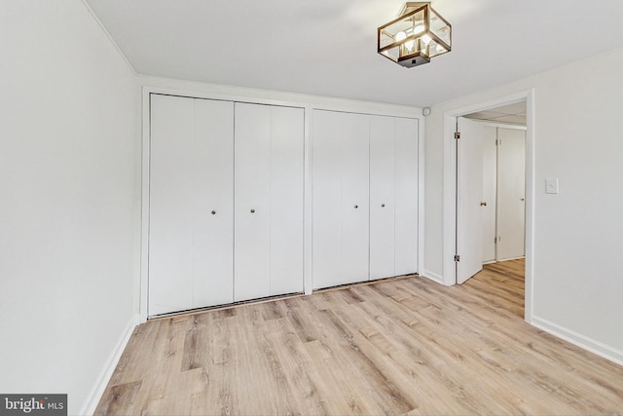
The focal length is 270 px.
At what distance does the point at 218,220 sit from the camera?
2742mm

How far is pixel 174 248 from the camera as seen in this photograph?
103 inches

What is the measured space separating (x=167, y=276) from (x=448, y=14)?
300cm

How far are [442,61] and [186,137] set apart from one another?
7.76ft

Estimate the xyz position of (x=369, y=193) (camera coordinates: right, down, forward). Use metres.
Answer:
(0.73, -0.19, 3.41)

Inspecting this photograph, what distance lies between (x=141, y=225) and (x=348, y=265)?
2285 millimetres

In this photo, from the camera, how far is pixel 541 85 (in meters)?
2.35

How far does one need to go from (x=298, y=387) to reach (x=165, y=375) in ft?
2.95

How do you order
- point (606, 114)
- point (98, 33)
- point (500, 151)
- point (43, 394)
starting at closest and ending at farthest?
1. point (43, 394)
2. point (98, 33)
3. point (606, 114)
4. point (500, 151)

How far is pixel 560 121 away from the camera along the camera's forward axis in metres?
2.24

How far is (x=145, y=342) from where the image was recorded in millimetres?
2191

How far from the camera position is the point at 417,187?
3.67 metres

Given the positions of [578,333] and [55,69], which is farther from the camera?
[578,333]

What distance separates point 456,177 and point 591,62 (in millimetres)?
1517

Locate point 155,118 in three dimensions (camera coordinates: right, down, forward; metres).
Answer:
(-1.46, -0.84, 2.51)

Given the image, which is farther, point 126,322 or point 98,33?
point 126,322

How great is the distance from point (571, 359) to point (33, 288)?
322 cm

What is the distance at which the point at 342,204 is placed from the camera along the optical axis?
327cm

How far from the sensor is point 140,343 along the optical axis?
2.18 metres

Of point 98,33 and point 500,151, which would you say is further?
point 500,151

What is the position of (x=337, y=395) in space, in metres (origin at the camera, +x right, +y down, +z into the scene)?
(0.16, 1.14, 1.63)

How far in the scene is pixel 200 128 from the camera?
264cm

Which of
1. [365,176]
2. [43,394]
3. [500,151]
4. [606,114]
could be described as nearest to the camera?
[43,394]
